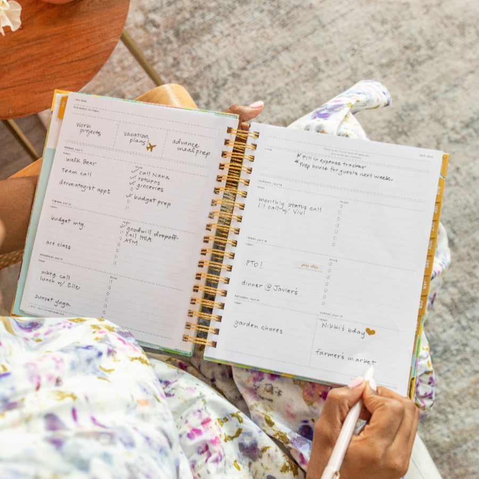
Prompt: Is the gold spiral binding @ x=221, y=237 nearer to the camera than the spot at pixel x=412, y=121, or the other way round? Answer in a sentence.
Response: In this photo, of the spot at pixel x=412, y=121 and the gold spiral binding @ x=221, y=237, the one closer to the camera is the gold spiral binding @ x=221, y=237.

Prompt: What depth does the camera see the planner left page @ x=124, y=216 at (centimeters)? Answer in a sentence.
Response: The planner left page @ x=124, y=216 has a depth from the camera of 59.4 cm.

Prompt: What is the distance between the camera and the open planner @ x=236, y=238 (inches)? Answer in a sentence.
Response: The z-distance from the camera to the open planner @ x=236, y=238 is 22.7 in.

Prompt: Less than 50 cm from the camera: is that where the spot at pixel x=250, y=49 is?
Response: No

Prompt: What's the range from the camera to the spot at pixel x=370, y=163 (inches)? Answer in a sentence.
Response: The camera sees the spot at pixel x=370, y=163 at a depth of 22.3 in.

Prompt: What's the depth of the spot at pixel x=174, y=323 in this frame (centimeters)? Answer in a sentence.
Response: Measured from the camera, the spot at pixel x=174, y=323 is 58.4 cm away.

